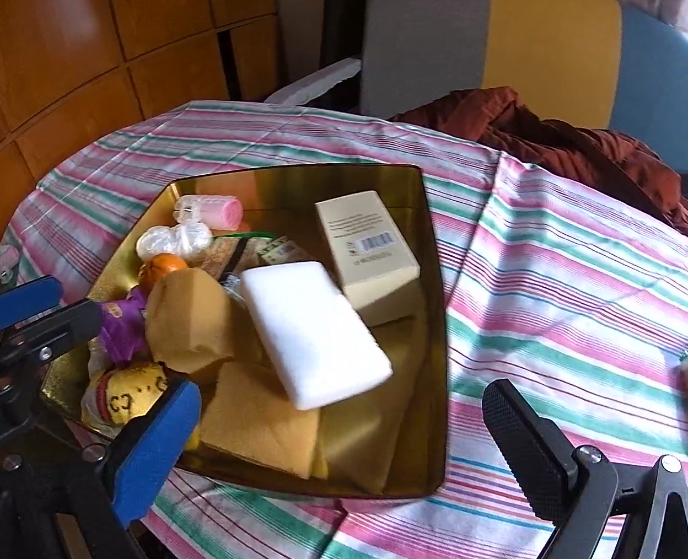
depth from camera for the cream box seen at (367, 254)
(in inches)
~9.1in

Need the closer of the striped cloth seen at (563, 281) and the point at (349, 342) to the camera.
the point at (349, 342)

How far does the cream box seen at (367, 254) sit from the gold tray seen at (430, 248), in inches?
~1.8in

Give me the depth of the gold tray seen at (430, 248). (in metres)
~0.239m

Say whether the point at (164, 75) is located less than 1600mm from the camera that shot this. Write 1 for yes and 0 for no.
1

